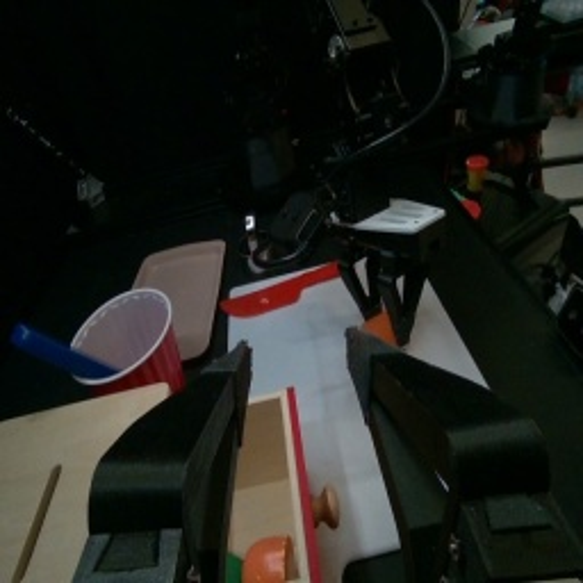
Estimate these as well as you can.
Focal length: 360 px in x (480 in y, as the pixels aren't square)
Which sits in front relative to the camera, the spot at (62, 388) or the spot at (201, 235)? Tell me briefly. It's the spot at (62, 388).
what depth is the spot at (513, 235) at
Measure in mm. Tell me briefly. Maybe 784 mm.
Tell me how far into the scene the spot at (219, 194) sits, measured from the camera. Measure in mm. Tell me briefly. About 752 mm.
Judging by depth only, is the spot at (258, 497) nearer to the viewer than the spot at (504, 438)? No
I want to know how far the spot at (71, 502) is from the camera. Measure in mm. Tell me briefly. About 235 mm.
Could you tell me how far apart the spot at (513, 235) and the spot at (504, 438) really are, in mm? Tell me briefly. They're about 848 mm apart.
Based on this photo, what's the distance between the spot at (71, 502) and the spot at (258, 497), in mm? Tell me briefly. Around 148 mm.
